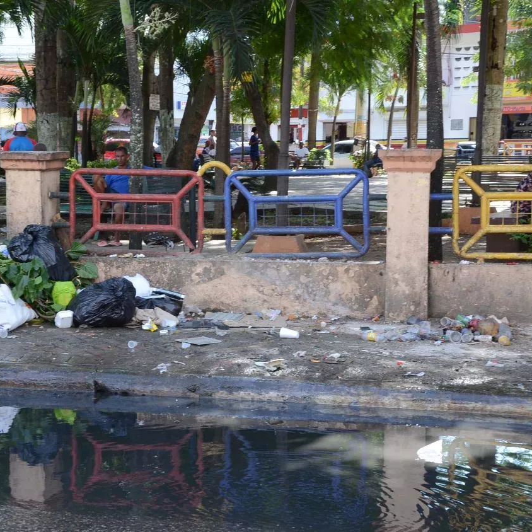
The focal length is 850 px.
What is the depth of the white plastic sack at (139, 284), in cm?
815.6
